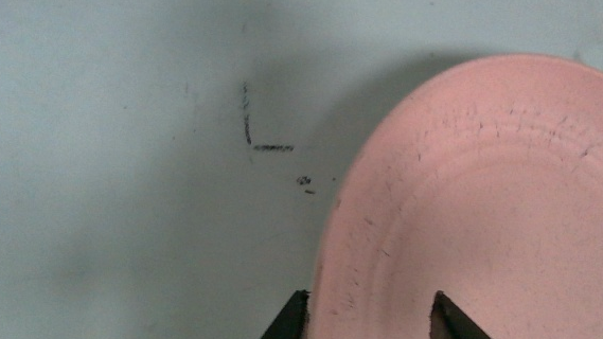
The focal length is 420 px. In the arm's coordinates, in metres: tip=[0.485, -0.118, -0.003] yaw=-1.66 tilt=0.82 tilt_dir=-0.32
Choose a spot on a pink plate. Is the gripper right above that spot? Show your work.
Pink plate: at (506, 191)
Where the gripper would land: (317, 301)
Offset right in the picture: about 0.090 m
Offset up in the picture: about 0.052 m
Picture right, in the arm's axes = (cos(yaw), sin(yaw)) = (cos(-1.66), sin(-1.66)) = (-0.089, -0.996)
Picture up, in the arm's axes = (-sin(yaw), cos(yaw)) = (0.996, -0.089)
Move = offset right * picture right + offset up * picture up = 0.090 * (-0.089, -0.996) + 0.052 * (0.996, -0.089) = (0.044, -0.094) m
Target = tip + move = (0.485, -0.118) + (0.044, -0.094) = (0.529, -0.212) m
Distance to move = sqrt(0.044^2 + (-0.094)^2) = 0.104 m
Lined up (within 0.02 m)? 0.104 >= 0.02, so no
